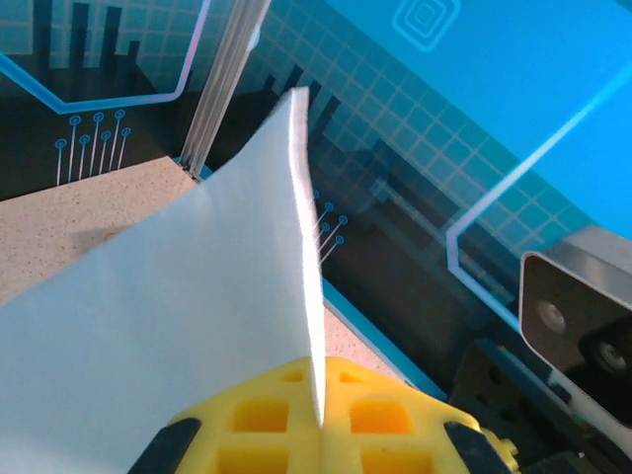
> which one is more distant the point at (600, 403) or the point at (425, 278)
the point at (425, 278)
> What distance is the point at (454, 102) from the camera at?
approximately 55.4 centimeters
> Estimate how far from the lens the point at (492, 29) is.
approximately 49.8 centimeters
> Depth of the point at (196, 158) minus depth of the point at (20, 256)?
approximately 30.9 centimeters
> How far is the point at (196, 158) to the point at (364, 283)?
approximately 44.7 centimeters
